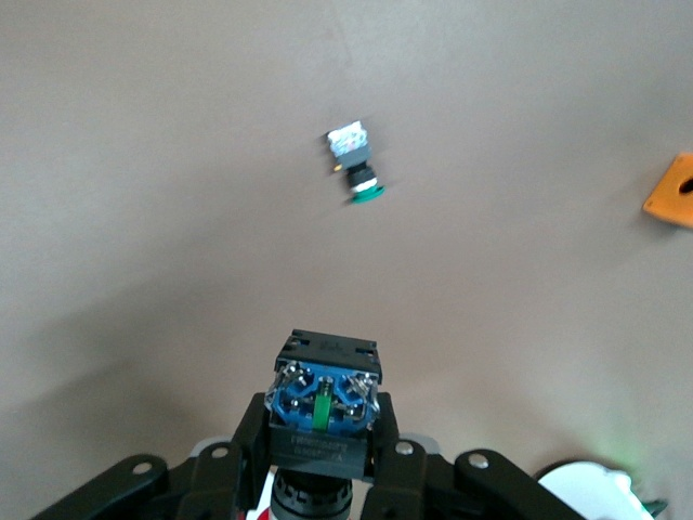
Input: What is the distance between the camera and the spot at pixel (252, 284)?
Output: 47.3 centimeters
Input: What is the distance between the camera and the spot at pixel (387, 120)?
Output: 43.3 centimeters
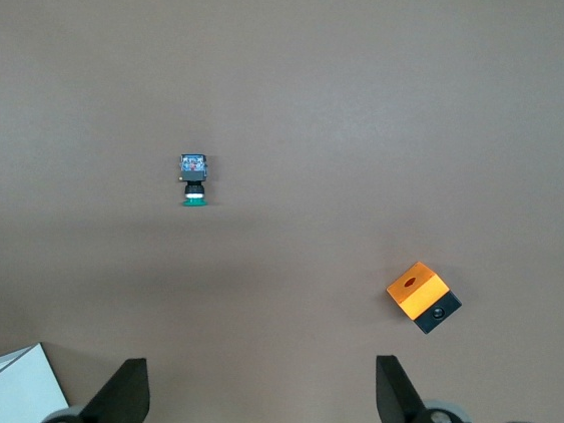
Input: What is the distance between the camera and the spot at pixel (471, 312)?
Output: 64.6 centimeters
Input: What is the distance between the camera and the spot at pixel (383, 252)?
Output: 63.1 centimeters
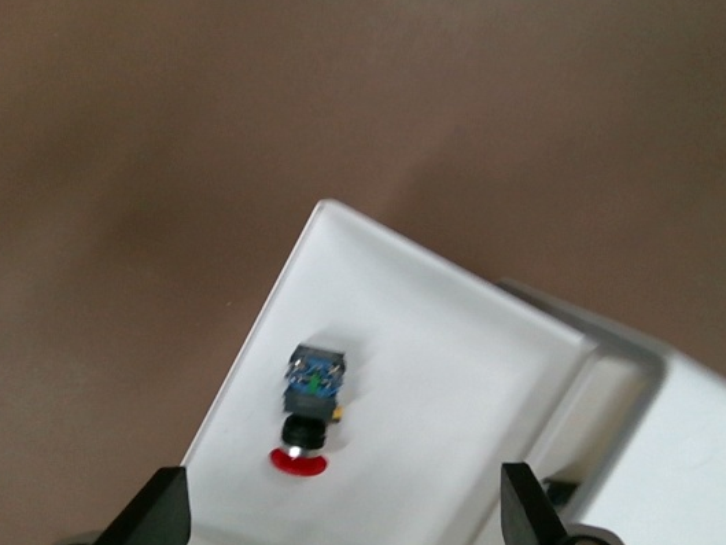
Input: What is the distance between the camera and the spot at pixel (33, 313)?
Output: 50.1 centimeters
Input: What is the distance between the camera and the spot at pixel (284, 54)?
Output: 47.5 centimeters
